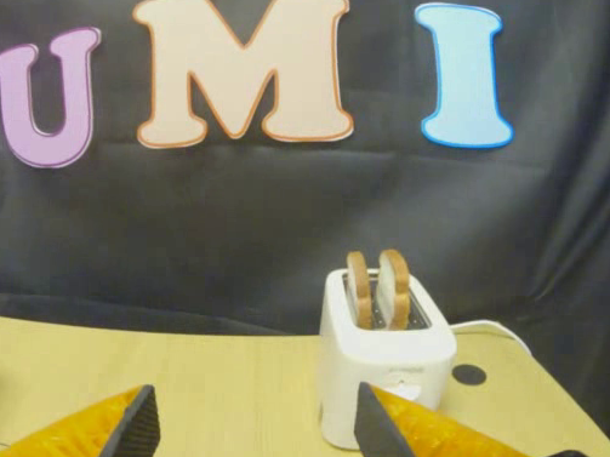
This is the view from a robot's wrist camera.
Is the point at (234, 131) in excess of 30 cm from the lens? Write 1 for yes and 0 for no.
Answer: 1
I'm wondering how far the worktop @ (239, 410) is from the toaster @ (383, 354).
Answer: 22.5 cm
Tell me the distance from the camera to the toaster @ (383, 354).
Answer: 34.2 cm
